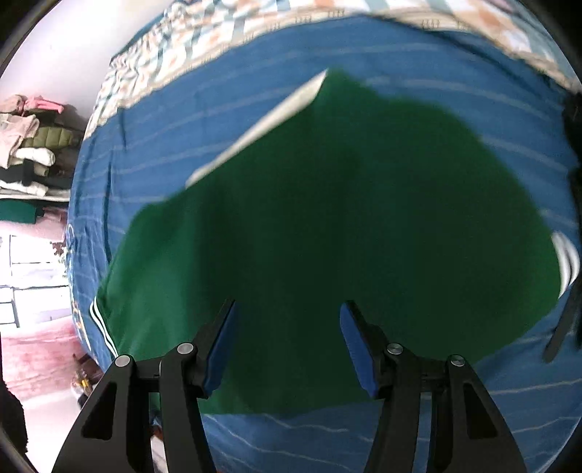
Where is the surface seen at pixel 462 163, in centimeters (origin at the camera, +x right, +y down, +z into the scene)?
(14.9, -7.3, 14.2)

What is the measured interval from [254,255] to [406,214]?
138 millimetres

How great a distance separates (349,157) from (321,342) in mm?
165

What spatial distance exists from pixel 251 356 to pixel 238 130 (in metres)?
0.248

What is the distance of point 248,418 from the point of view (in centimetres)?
21.0

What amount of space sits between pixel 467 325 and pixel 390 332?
0.073 meters

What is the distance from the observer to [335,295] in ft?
0.600

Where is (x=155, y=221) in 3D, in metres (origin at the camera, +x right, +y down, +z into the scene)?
(-0.165, -0.032, 0.235)

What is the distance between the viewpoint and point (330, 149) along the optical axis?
0.187 metres

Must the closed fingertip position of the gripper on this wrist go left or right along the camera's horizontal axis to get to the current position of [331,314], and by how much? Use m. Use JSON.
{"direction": "right", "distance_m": 0.033}

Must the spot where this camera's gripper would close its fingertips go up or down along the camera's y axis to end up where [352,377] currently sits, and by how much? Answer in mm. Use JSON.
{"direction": "down", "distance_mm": 82}

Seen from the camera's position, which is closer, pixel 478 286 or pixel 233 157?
pixel 478 286

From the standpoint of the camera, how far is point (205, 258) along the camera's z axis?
21.7 cm

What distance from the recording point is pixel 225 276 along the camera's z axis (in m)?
0.211

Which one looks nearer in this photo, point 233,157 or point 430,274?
point 430,274

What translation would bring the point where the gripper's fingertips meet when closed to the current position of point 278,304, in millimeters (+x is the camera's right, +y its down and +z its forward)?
(-13, 16, 70)

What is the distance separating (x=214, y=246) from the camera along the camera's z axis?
0.215m

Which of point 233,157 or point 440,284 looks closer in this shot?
point 440,284

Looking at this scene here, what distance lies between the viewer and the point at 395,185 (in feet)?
0.546

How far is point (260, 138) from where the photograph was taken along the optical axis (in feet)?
0.696

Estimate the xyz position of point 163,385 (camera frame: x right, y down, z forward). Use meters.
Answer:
(-0.043, 0.046, 0.054)

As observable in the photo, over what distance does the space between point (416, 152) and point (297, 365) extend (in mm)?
222

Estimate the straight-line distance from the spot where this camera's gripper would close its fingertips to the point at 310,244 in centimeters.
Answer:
7.4

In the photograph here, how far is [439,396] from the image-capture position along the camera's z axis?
0.189ft

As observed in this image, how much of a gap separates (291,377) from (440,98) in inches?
12.39
